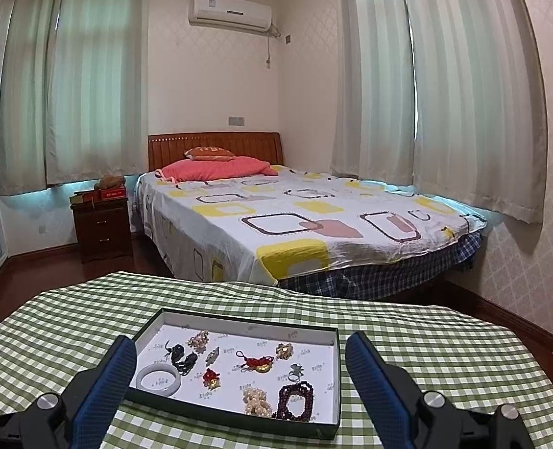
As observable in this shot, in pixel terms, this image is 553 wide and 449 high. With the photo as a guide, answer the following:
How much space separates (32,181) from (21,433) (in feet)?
8.547

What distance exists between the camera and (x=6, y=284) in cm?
153.3

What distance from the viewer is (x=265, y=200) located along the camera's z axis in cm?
138.7

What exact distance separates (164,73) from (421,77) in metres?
2.116

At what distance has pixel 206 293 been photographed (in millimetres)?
652

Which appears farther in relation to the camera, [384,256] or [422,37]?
[422,37]

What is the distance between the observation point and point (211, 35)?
8.237 feet

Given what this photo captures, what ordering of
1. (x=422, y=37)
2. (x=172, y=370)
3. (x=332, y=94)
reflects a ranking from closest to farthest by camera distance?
(x=172, y=370) < (x=422, y=37) < (x=332, y=94)

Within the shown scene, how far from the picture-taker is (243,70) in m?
2.787

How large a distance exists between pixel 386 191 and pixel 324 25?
164.9cm

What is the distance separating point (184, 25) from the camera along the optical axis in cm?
234.2

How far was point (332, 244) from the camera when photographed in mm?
846

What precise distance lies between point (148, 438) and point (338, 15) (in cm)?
265.8

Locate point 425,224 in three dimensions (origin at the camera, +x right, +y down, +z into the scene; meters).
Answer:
(0.683, -0.015, 1.257)

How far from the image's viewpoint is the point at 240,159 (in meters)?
2.482

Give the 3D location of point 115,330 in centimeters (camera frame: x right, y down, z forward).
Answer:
(-30.4, 19.8, 48.7)

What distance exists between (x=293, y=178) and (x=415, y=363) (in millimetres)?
1891

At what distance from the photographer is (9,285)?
1537mm

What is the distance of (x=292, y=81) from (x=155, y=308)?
279.3 cm

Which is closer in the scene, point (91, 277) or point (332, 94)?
point (91, 277)

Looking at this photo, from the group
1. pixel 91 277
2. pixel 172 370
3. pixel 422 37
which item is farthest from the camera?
pixel 91 277

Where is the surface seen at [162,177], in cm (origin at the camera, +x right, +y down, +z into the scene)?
(-87.2, -37.8, 220.6)

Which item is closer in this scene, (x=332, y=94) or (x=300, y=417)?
(x=300, y=417)
